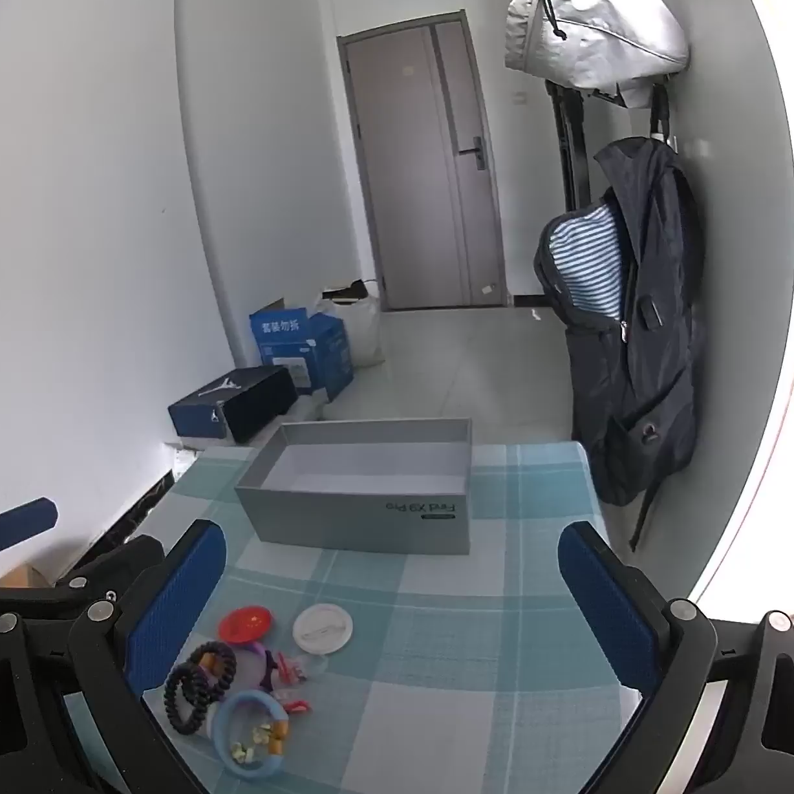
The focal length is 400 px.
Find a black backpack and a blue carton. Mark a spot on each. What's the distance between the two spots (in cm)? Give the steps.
Black backpack: pixel (618, 266), depth ≈ 40.6 cm
Blue carton: pixel (310, 345), depth ≈ 143.5 cm
Gap in the image plane ≈ 58.6 cm
Depth gap = 143.5 - 40.6 = 102.9 cm
Straight-line distance = √(gap in the image plane² + depth gap²) = √(58.6² + 102.9²) = 118.4 cm
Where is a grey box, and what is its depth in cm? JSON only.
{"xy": [388, 467], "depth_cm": 37.4}
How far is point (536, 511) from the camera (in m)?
0.31
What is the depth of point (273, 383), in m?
1.21
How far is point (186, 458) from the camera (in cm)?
106.8
